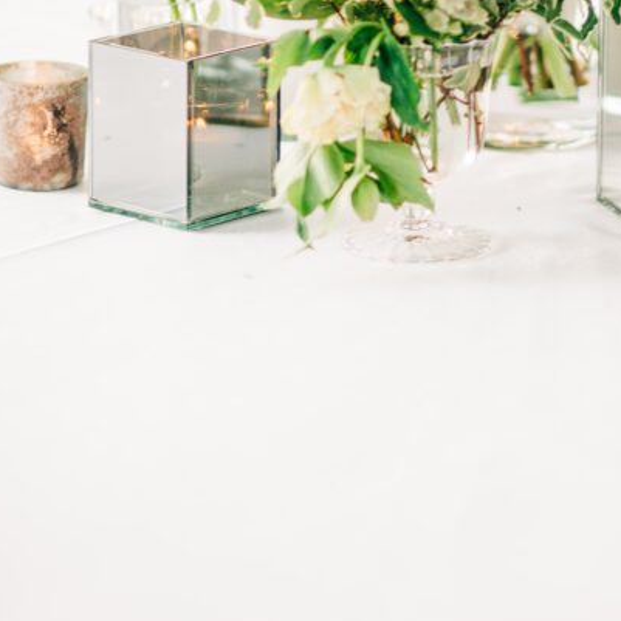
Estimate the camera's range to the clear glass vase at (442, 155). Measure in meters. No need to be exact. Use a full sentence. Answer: The estimated depth of the clear glass vase at (442, 155) from the camera is 1.8 meters.
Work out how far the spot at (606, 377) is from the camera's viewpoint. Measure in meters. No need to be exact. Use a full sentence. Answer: The camera depth at the spot at (606, 377) is 1.5 meters.
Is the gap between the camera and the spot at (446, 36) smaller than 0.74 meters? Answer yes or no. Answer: no
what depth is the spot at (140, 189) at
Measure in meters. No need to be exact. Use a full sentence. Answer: The camera is separated from the spot at (140, 189) by 1.7 meters.
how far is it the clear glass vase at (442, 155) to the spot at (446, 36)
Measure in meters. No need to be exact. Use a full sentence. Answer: Taking depth into account, the clear glass vase at (442, 155) and the spot at (446, 36) are 0.2 meters apart.
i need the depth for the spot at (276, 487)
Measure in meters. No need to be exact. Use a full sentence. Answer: Relative to the camera, the spot at (276, 487) sits at a depth of 1.4 meters.
